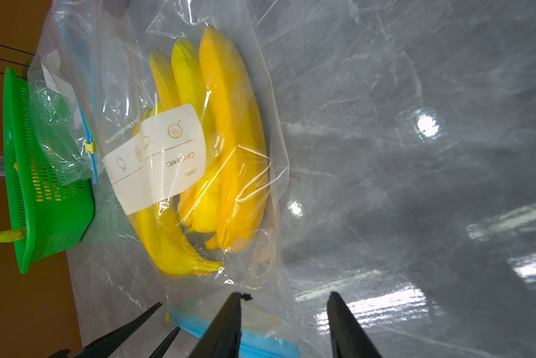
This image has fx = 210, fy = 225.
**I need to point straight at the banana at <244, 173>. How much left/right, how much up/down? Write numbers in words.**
left: three centimetres, up: two centimetres

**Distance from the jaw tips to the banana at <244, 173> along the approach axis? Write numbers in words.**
eight centimetres

